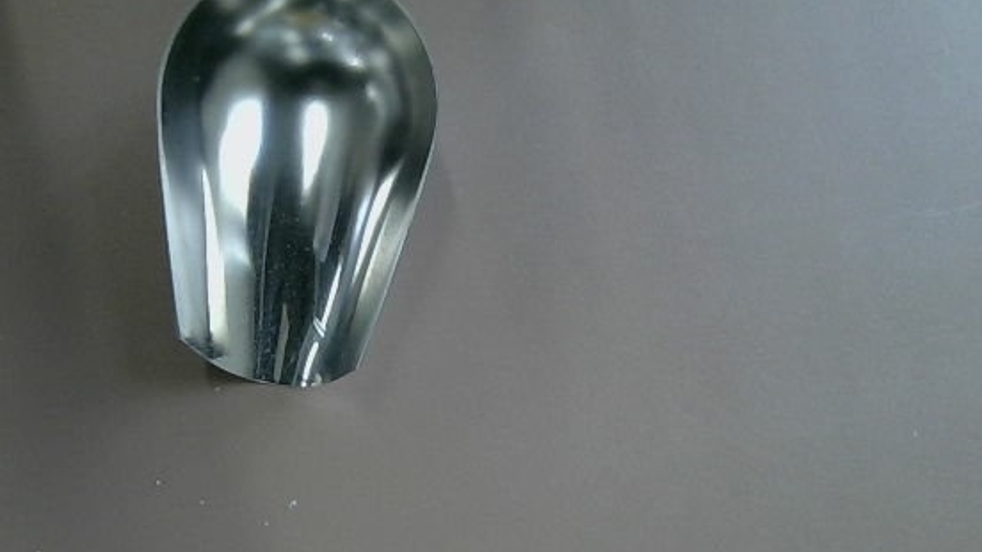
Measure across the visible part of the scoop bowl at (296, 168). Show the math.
Physical span ≈ 9.2 cm
Edge pixels: (162, 178), (424, 178)
Apparent span = 424 - 162 = 262 px
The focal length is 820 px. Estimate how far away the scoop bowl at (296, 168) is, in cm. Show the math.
Depth = focal length × physical span / apparent span = 820 × 9.2 / 262 = 28.8 cm
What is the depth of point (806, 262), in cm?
32.5
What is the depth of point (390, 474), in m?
0.324
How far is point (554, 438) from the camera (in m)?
0.324
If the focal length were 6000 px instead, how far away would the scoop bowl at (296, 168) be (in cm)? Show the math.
Depth = focal length × physical span / apparent span = 6000 × 9.2 / 262 = 210.7 cm
